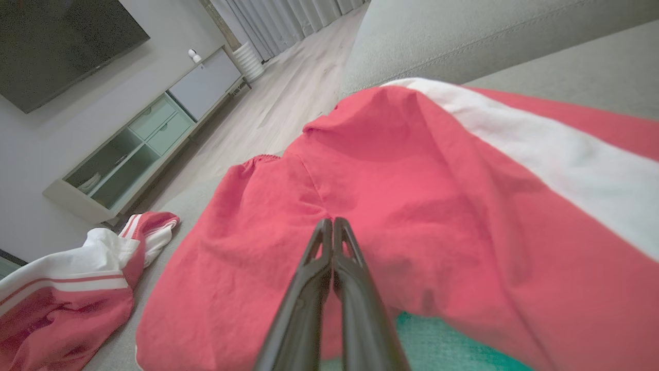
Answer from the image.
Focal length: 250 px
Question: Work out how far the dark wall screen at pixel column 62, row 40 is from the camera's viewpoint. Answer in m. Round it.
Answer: 1.65 metres

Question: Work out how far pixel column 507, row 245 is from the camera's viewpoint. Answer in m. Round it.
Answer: 0.09 metres

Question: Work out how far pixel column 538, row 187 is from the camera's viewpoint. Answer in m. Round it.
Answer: 0.11 metres

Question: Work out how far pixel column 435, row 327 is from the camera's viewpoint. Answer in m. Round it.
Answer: 0.11 metres

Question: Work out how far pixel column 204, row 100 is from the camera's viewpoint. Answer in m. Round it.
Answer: 2.26 metres

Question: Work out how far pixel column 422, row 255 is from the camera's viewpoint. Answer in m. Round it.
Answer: 0.11 metres

